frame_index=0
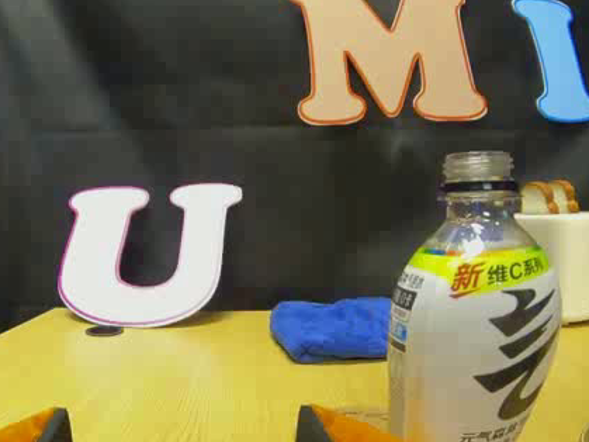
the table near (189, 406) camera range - 35 cm
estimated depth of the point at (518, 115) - 83 cm
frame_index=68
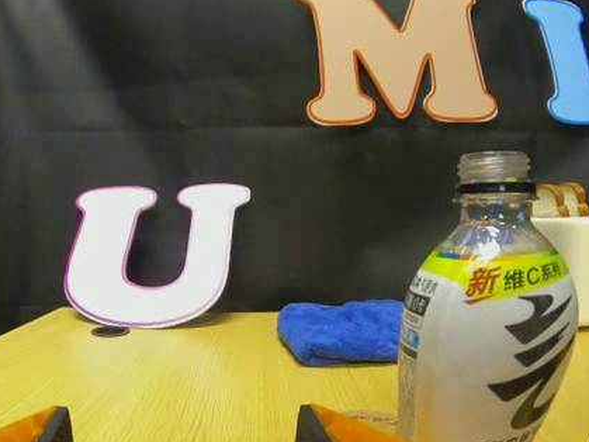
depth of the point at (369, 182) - 82 cm
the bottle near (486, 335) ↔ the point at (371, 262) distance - 65 cm
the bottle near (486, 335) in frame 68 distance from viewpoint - 17 cm
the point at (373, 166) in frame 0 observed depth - 83 cm
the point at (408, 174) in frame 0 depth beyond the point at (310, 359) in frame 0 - 34 cm
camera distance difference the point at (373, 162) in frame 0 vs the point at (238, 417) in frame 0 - 49 cm
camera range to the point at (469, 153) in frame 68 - 82 cm
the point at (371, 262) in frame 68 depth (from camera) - 82 cm
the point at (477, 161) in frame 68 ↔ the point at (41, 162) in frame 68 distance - 78 cm
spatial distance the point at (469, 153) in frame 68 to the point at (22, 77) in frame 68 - 89 cm
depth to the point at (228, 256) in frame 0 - 80 cm
